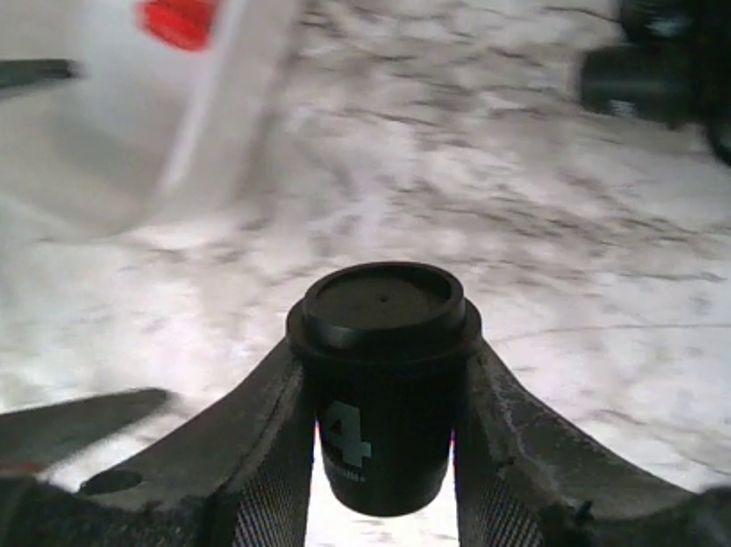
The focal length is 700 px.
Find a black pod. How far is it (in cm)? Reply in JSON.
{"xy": [382, 334], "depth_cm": 11.8}
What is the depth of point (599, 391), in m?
0.283
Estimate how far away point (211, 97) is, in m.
0.281
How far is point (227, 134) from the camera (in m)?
0.306
